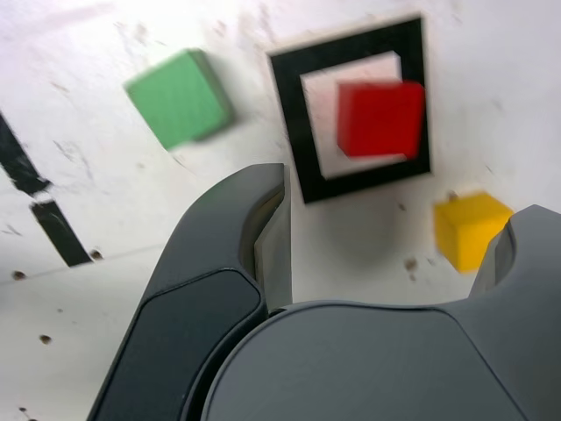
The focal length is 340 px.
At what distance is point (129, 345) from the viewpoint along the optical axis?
6.4 cm

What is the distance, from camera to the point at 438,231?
0.259m

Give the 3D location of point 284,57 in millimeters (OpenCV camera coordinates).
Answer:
(4, -93, 207)

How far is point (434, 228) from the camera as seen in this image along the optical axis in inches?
10.44

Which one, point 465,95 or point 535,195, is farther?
point 535,195

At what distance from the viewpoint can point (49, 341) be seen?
0.966 ft

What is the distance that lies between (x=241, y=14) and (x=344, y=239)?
0.168 metres

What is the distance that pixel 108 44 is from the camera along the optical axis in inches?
7.84

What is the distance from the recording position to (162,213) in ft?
0.814

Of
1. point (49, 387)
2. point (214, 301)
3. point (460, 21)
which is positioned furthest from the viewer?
point (49, 387)

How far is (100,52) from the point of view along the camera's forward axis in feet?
0.658

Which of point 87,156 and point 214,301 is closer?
point 214,301

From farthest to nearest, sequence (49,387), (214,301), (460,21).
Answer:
(49,387), (460,21), (214,301)

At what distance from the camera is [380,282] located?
0.286 m

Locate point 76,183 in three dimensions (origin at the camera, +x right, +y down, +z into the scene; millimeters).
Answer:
(-139, -19, 235)

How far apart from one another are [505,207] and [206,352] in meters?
0.244

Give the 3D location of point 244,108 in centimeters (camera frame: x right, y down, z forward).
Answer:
(-2.1, -6.6, 21.9)

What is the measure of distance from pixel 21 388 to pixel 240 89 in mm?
339

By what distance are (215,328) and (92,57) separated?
203 millimetres

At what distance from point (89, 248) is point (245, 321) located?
0.773 ft

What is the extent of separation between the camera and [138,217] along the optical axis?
0.816 ft

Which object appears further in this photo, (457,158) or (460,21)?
(457,158)

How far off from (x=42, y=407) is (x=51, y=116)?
0.288 m
